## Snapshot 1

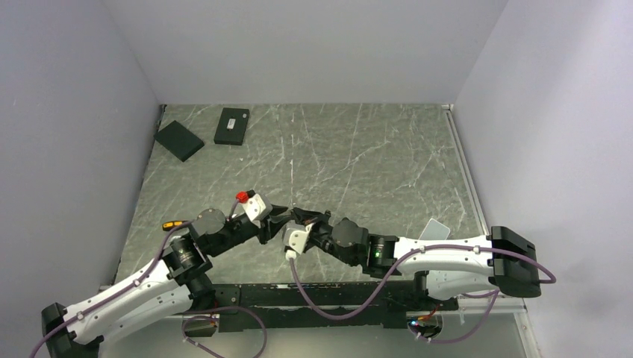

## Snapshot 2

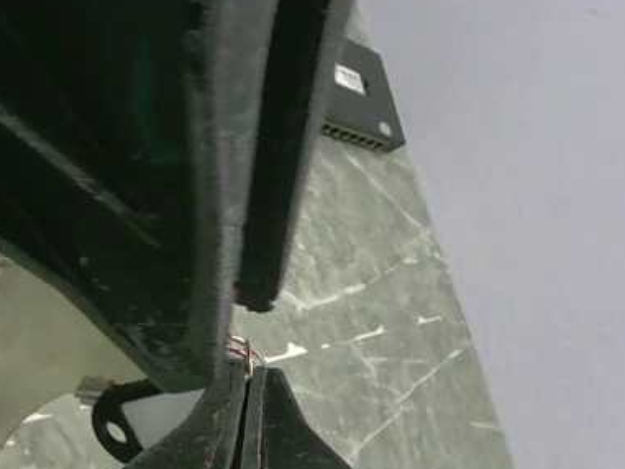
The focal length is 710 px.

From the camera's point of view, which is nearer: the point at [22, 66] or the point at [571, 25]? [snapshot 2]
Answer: the point at [22, 66]
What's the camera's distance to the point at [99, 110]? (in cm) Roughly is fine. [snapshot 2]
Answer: roughly 9cm
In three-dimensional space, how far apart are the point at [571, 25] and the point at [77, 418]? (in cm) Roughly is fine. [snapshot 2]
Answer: roughly 56cm
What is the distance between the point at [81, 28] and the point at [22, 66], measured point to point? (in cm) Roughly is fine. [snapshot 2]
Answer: roughly 1cm
